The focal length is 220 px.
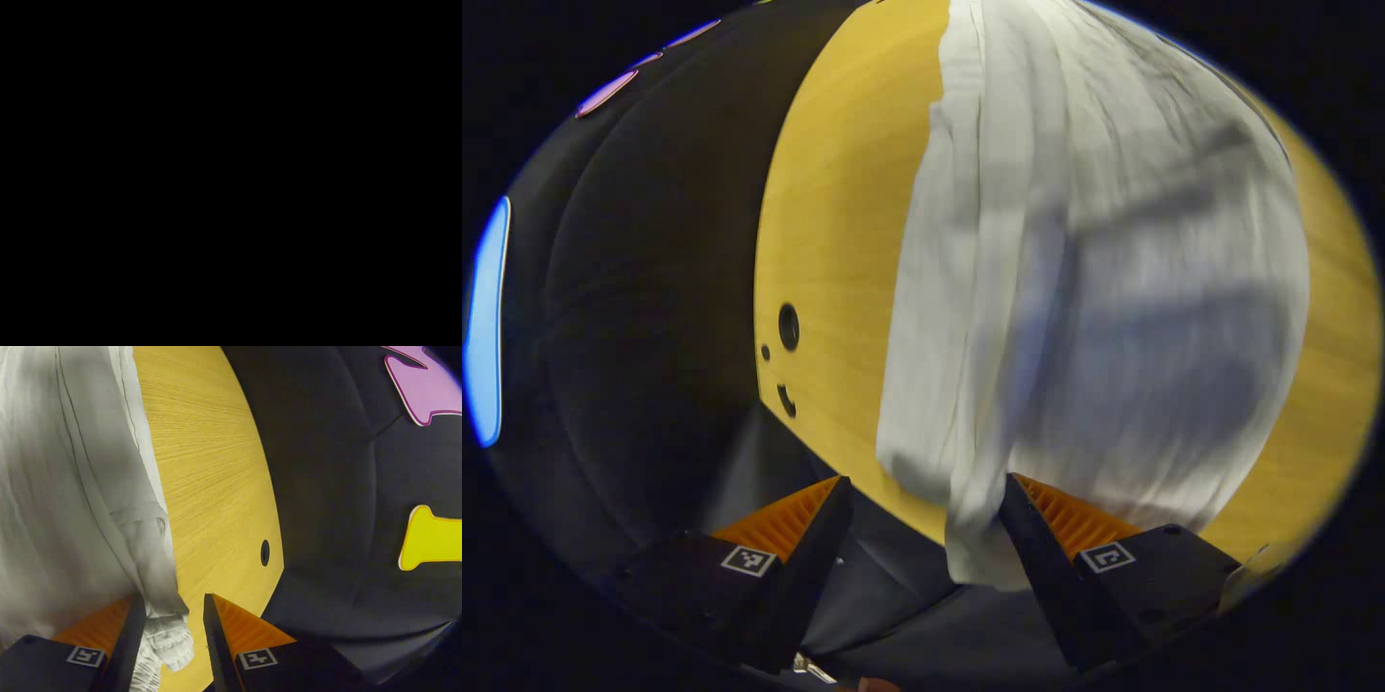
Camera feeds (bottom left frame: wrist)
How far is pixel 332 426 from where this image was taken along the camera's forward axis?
387 mm

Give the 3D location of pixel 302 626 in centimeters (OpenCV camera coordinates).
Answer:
(25.7, 38.9, 59.4)

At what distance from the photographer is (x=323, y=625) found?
1.794ft

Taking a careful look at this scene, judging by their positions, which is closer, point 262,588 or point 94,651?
point 94,651

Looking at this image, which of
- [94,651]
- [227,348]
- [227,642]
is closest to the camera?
[94,651]

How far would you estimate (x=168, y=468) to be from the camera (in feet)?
0.643

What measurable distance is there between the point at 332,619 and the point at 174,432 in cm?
65.3

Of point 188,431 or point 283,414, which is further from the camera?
point 283,414

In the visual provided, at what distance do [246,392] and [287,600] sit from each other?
25.25 inches

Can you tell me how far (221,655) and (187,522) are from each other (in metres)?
0.164

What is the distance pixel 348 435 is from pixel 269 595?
1.512 ft

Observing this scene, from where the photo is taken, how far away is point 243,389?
43.0 cm

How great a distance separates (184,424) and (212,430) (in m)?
0.068

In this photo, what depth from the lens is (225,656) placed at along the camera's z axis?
0.242 feet

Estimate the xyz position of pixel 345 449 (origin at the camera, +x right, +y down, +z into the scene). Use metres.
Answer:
(0.264, -0.161, 0.402)

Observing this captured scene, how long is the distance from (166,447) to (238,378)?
0.378 meters

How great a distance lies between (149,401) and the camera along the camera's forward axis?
17.1 cm

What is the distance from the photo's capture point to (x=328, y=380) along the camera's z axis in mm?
313

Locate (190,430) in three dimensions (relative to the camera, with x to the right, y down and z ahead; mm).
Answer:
(-43, -119, 233)

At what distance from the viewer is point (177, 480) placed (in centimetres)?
20.8

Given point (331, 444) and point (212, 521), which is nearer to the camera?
point (212, 521)

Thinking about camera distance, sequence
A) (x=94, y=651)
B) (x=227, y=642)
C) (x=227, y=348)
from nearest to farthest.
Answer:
(x=94, y=651) → (x=227, y=642) → (x=227, y=348)

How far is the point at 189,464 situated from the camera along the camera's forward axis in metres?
0.226
